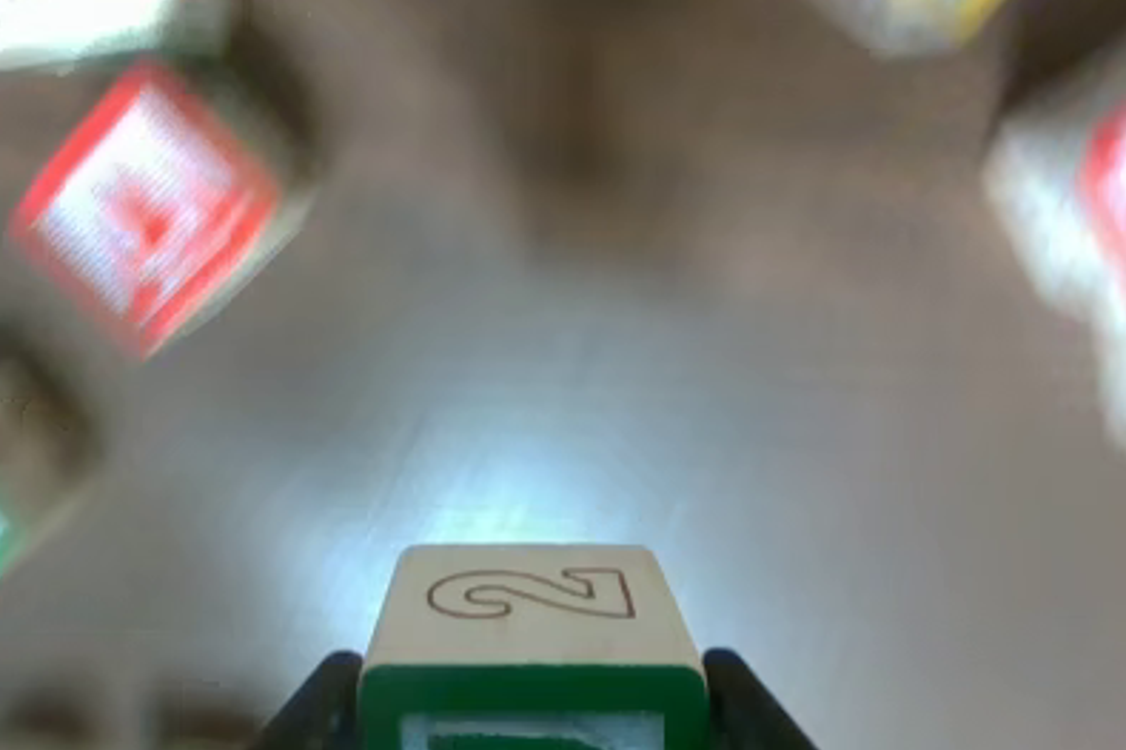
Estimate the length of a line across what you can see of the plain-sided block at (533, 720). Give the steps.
Real size ≈ 2.9 cm
Opposite edges: (360, 720), (705, 720)
Size in the image = 705 - 360 = 345 px
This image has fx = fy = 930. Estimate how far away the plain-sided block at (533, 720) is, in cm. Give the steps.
Depth = focal length × real size / size in the image = 930 × 2.9 / 345 = 7.8 cm
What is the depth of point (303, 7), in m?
0.158
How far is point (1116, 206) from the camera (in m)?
0.132
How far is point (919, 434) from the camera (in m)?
0.175
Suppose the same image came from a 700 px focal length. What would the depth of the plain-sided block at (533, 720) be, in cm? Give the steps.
Depth = focal length × real size / size in the image = 700 × 2.9 / 345 = 5.9 cm
